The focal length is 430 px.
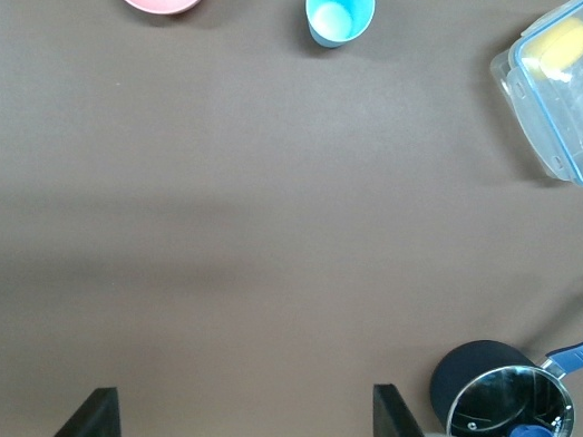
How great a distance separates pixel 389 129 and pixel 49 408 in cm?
65.4

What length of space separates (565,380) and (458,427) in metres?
0.202

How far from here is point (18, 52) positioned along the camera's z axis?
1.813ft

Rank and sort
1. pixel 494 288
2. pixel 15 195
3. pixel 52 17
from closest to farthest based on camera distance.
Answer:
pixel 52 17 < pixel 15 195 < pixel 494 288

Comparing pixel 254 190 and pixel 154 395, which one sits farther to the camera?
pixel 154 395

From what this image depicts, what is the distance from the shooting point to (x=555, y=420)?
588 mm

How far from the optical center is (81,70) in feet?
1.835

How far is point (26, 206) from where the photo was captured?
1.924ft

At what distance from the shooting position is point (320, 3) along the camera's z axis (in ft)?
1.788

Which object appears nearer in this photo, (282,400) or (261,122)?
(261,122)

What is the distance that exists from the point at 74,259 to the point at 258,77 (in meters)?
0.361

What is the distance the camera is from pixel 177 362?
2.076 ft

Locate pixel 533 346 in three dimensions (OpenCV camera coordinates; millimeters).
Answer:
(361, 191, 645)

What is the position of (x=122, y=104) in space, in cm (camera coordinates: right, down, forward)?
(-22.5, -15.2, 56.8)

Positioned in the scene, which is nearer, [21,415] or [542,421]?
[542,421]

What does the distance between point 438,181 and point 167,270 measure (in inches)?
15.67

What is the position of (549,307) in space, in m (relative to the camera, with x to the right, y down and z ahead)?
(0.376, 0.130, 0.635)

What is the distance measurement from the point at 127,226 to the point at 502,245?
528mm

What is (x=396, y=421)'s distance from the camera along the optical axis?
0.120 m

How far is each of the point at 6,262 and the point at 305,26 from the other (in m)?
0.529

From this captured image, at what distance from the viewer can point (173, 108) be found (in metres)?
0.572

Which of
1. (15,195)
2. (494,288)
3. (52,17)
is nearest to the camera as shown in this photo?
(52,17)

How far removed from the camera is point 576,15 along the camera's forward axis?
1.675ft
